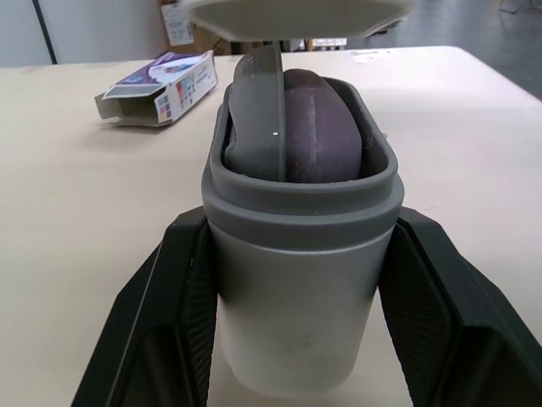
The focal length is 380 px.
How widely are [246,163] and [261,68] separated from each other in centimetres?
2.1

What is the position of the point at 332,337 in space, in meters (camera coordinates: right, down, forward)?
(0.014, 0.030, 0.087)

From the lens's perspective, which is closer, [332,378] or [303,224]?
[303,224]

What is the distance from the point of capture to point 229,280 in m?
0.082

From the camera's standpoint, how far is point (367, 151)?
84mm

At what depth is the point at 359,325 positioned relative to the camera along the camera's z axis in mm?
91

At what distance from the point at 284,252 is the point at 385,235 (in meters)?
0.021

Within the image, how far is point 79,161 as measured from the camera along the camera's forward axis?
0.994 ft

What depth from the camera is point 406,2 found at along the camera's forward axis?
0.068 m

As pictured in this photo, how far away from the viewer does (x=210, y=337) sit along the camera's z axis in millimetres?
80

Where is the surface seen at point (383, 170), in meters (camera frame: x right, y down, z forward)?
(0.023, -0.007, 0.077)

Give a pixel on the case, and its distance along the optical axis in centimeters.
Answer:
(293, 340), 8.6 centimeters

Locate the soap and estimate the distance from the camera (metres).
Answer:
[317,140], 0.073 metres

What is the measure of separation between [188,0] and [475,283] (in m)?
0.072

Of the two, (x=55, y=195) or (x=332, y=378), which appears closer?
(x=332, y=378)

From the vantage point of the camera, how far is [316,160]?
0.239 ft

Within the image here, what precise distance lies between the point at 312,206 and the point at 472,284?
30mm

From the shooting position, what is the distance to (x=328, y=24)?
0.254 feet

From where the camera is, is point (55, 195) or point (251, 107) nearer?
point (251, 107)
